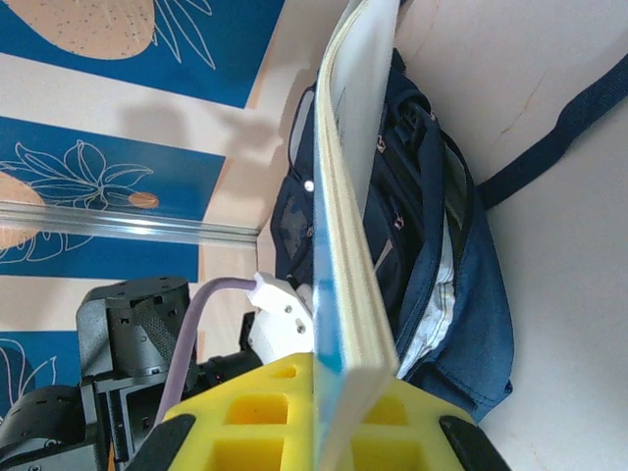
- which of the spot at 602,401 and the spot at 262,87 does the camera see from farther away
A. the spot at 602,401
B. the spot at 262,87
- B
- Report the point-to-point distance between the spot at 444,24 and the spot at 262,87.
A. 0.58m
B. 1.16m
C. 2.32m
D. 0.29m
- D
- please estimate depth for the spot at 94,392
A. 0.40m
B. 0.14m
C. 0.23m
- C
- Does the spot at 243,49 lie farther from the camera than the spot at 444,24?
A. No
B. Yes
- B
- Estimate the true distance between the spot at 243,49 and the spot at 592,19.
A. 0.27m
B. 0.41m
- B
